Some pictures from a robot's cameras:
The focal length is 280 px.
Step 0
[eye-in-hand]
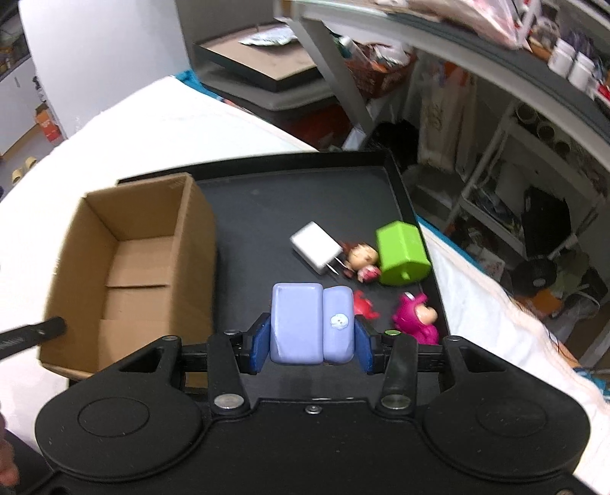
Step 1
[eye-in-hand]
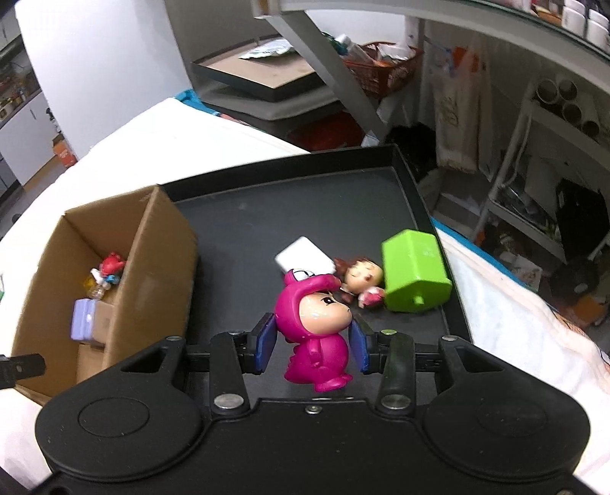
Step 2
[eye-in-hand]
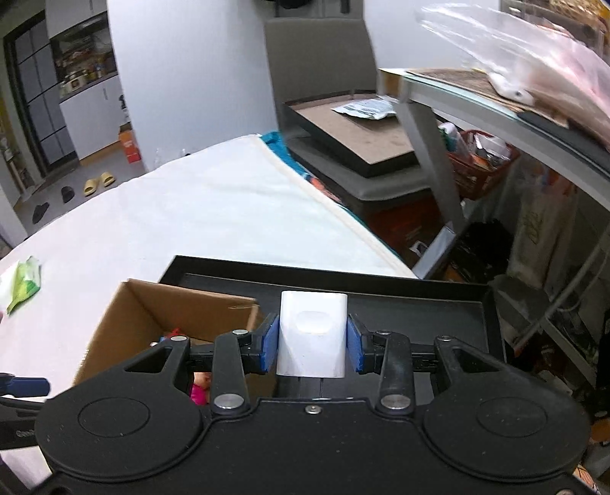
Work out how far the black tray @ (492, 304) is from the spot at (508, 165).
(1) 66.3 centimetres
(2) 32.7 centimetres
2

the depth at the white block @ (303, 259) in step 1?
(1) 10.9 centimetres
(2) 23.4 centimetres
2

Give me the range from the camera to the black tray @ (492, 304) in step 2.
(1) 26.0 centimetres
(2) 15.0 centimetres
1

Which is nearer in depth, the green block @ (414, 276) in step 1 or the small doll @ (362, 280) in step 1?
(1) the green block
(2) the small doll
1

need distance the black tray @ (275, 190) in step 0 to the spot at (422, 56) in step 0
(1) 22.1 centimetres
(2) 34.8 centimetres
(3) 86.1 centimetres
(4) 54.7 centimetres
4

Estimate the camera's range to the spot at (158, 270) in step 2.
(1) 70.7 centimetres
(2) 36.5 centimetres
2

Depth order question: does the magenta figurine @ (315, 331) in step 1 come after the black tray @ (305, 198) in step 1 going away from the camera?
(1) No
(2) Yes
1

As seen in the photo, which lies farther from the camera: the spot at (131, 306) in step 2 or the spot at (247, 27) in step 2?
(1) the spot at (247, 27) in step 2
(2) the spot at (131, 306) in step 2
1

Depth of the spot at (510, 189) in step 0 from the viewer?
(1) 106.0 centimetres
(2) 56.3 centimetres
2

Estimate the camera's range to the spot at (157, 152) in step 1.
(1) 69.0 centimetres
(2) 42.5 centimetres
2

